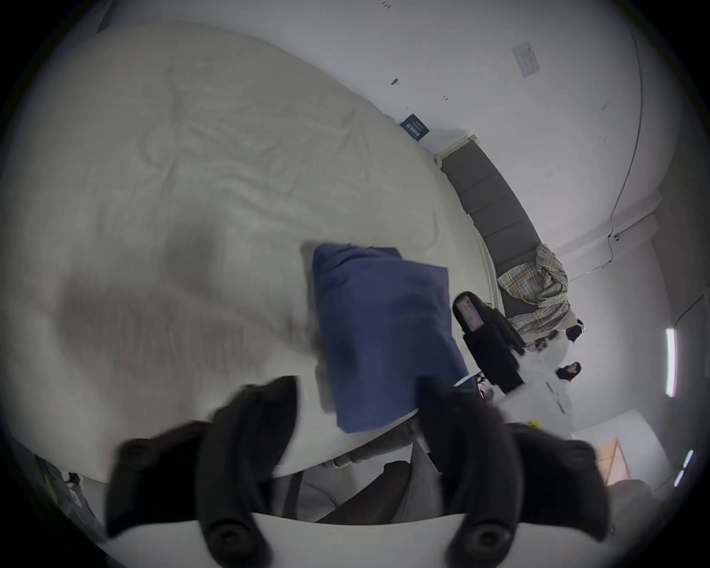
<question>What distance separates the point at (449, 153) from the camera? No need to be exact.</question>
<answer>1083 mm.</answer>
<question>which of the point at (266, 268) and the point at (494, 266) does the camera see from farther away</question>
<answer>The point at (494, 266).</answer>
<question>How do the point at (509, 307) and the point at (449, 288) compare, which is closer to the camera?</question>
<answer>The point at (449, 288).</answer>
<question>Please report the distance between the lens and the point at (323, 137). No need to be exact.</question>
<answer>306 mm.</answer>
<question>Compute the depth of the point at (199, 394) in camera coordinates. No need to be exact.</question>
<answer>100 mm.</answer>
